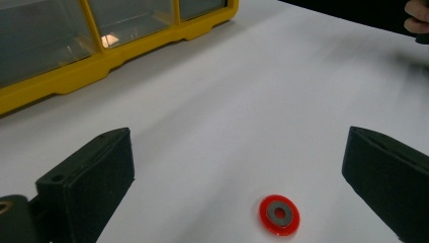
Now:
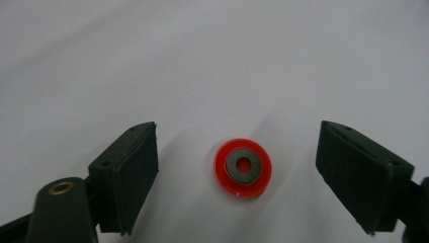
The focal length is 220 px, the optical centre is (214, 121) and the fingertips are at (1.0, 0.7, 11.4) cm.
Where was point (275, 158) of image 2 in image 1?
[302, 210]
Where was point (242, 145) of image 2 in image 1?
[278, 199]
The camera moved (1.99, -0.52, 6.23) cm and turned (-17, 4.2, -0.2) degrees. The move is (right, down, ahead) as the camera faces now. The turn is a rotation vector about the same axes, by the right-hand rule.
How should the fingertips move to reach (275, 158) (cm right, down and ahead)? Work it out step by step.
Match in image 1: (302, 210)
Lens distortion: small, but the parallax is too slight for a reliable depth
Estimated depth ≈ 12.1 cm
Right of the camera = (x − centre x) × depth / focal length = (275 − 214) × 12.1 / 220 = 3.4 cm
Down from the camera = (y − centre y) × depth / focal length = (158 − 121) × 12.1 / 220 = 2.0 cm
Offset = (right, down, depth) − fingertips = (3.4, 2.0, 12.1) − (1.0, 0.7, 11.4) = (2.4, 1.3, 0.7) cm
Between the fingers? maybe
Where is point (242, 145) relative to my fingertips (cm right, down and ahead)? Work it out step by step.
Match in image 1: (278, 199)
Lens distortion: small, but the parallax is too slight for a reliable depth
Estimated depth ≈ 11.5 cm
Right of the camera = (x − centre x) × depth / focal length = (242 − 214) × 11.5 / 220 = 1.5 cm
Down from the camera = (y − centre y) × depth / focal length = (145 − 121) × 11.5 / 220 = 1.3 cm
Offset = (right, down, depth) − fingertips = (1.5, 1.3, 11.5) − (1.0, 0.7, 11.4) = (0.5, 0.6, 0.1) cm
Between the fingers? yes
